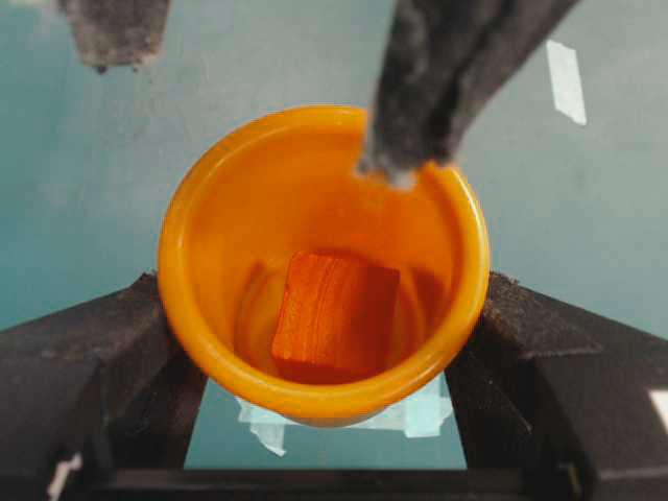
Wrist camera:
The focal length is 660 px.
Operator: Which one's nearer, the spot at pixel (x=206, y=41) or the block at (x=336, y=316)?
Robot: block at (x=336, y=316)
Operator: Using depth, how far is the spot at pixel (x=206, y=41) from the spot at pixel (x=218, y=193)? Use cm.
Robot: 19.3
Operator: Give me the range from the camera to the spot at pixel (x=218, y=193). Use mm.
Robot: 125
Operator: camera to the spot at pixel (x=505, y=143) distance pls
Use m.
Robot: 0.267
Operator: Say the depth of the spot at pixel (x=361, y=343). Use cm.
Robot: 13.2
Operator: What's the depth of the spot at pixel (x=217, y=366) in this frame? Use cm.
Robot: 10.4
